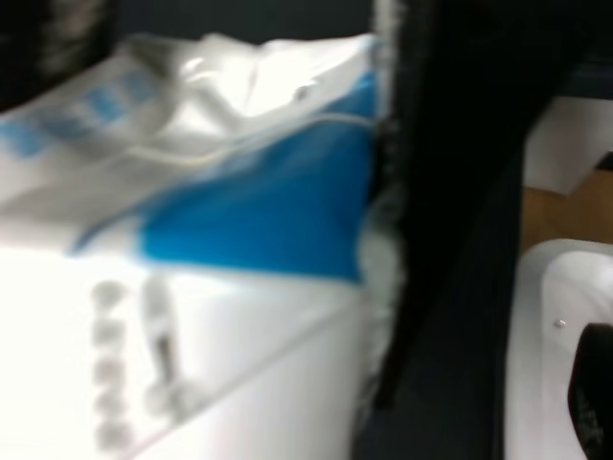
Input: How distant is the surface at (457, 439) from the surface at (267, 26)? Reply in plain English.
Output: Just about 325 millimetres.
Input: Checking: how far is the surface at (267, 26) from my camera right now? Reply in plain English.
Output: Roughly 457 millimetres from the viewpoint.
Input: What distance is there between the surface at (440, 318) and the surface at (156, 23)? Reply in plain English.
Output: Close to 307 millimetres.
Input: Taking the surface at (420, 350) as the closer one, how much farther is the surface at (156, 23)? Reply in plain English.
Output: Close to 97 millimetres.
